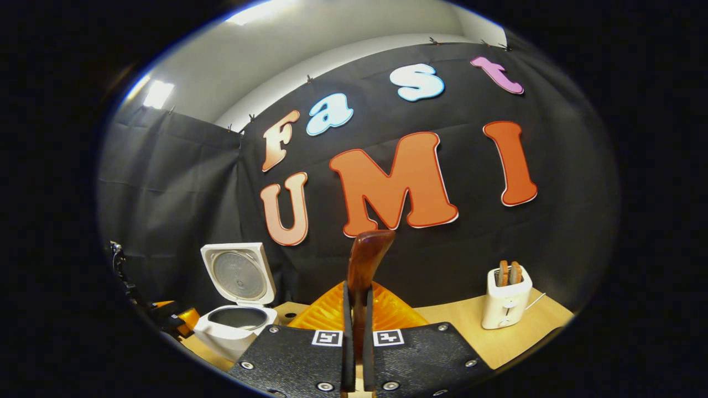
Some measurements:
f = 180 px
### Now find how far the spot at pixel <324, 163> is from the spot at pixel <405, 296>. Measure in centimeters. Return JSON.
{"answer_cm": 68.6}

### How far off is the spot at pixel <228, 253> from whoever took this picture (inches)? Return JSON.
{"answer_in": 17.7}

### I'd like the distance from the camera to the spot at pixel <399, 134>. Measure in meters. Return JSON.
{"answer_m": 0.592}

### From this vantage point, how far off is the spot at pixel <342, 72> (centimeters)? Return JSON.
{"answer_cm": 74.4}

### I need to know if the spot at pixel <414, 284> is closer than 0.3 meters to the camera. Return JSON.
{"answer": false}

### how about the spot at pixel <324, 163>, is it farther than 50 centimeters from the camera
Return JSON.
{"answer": true}

